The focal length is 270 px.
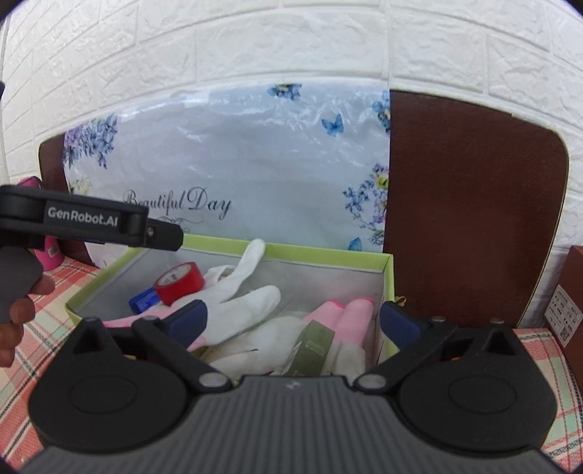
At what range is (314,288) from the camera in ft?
0.92

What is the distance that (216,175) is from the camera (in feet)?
0.88

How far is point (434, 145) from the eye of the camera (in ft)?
0.68

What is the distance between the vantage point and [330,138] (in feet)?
0.75

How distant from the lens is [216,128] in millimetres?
249

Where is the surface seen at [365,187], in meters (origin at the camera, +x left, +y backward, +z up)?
(-0.067, -0.239, 0.044)

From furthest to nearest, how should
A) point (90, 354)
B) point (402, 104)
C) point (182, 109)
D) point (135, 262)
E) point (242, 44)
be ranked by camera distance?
point (135, 262) → point (182, 109) → point (242, 44) → point (402, 104) → point (90, 354)

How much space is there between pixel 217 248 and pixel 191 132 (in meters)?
0.13

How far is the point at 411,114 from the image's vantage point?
0.661 ft

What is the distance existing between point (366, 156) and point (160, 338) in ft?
0.70

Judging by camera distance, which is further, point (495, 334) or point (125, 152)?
point (125, 152)

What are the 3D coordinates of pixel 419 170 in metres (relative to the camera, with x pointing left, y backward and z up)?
(-0.114, -0.219, 0.058)

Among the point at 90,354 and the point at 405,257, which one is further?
the point at 405,257

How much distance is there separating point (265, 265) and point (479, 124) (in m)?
0.26

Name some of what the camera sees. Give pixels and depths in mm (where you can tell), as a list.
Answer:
- pink container (50, 255)
- pink glove (349, 317): 234 mm
- dark brown board (470, 204): 216 mm
- olive-green paper label (310, 348)

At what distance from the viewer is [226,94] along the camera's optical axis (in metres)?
0.23

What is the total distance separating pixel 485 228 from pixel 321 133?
0.19 metres

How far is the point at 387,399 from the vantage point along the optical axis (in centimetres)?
5.0
